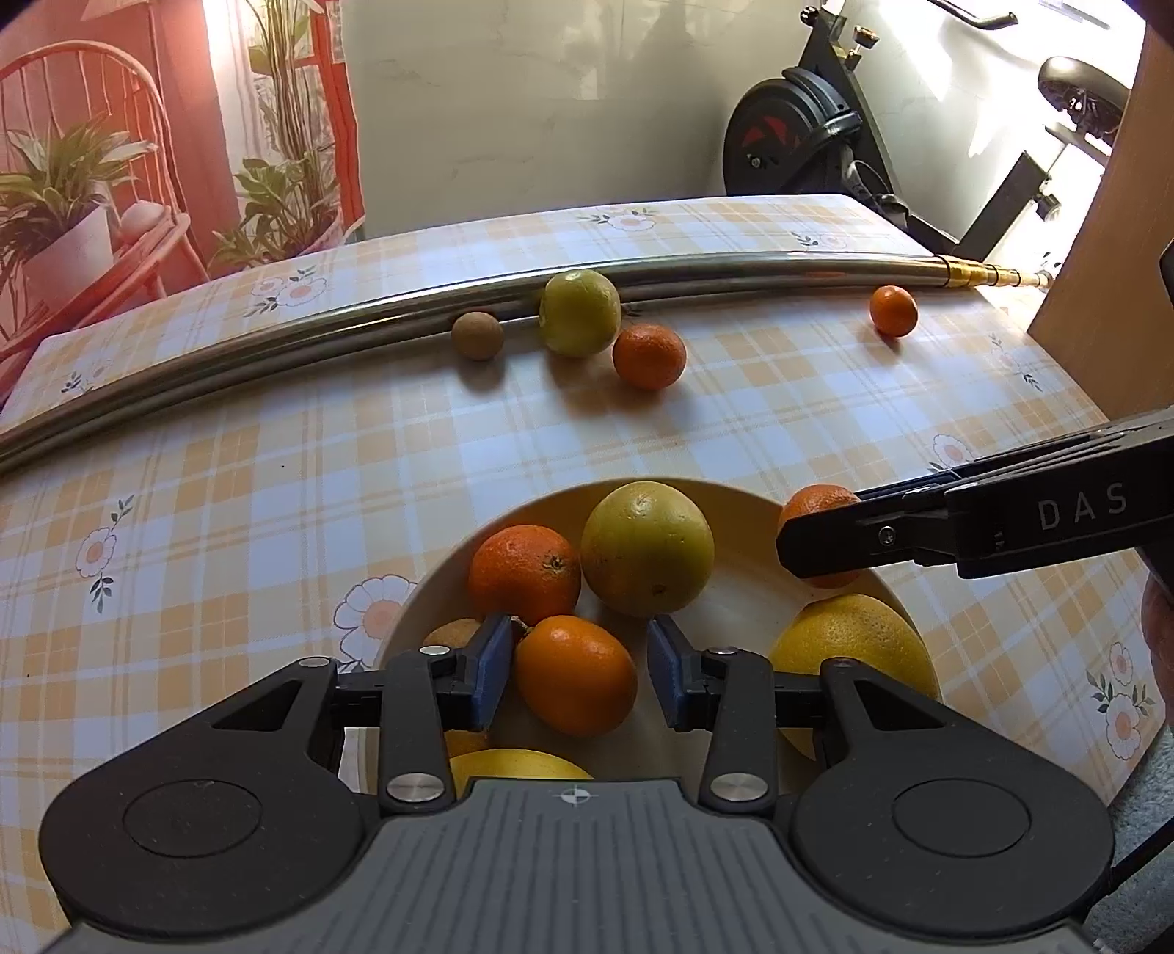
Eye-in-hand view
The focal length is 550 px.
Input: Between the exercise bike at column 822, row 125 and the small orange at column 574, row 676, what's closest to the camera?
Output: small orange
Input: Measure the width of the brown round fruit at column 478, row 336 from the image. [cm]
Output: 2.9
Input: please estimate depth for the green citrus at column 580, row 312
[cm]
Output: 26.8
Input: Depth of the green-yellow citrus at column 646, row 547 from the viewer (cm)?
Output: 17.3
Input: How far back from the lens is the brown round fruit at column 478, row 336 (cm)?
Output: 28.0
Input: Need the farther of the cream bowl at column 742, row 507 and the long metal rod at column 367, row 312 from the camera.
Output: long metal rod
